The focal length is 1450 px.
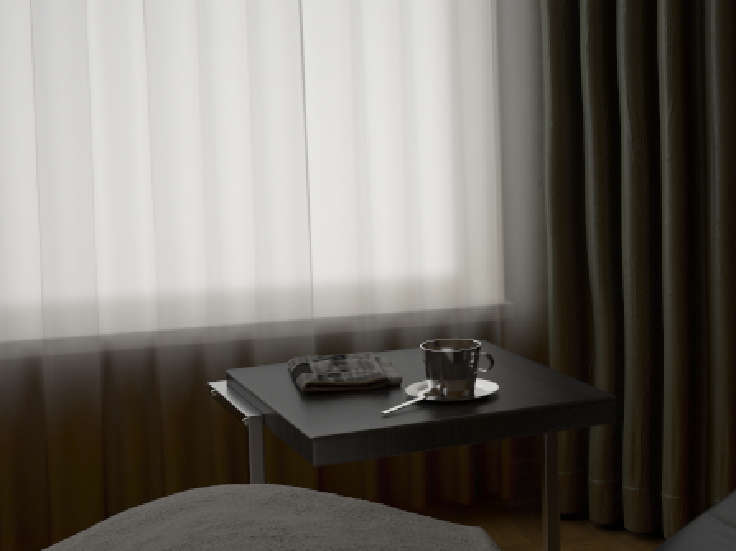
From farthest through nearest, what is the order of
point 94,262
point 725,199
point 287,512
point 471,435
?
point 94,262 > point 725,199 > point 471,435 > point 287,512

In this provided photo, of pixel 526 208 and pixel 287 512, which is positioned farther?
pixel 526 208

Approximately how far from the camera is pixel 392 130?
3.23 metres

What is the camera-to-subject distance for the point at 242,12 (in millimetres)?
3124

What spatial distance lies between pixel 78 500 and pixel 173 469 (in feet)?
0.68

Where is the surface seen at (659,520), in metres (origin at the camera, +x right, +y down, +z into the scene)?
(0.63, 0.53, 3.17)

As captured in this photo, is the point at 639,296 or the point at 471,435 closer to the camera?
the point at 471,435

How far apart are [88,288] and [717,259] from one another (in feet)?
4.32

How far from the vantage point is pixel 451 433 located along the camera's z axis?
2.19m

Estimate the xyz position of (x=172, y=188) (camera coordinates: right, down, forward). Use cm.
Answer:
(-42, -19, 313)

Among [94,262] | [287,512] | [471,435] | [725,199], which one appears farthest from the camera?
[94,262]

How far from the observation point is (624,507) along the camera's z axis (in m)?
3.17

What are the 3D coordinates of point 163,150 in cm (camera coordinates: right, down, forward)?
(-43, -27, 311)

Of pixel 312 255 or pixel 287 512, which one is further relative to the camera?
pixel 312 255

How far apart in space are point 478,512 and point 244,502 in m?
1.62

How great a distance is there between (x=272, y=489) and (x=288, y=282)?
4.33 feet

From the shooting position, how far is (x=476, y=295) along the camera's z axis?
332 centimetres

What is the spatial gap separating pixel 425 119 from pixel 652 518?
3.29 feet

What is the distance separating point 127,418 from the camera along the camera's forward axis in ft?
10.5

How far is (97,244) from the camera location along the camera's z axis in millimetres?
3155

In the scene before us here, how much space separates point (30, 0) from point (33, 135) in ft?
0.92

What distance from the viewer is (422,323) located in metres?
3.27

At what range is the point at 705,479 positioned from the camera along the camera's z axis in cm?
310
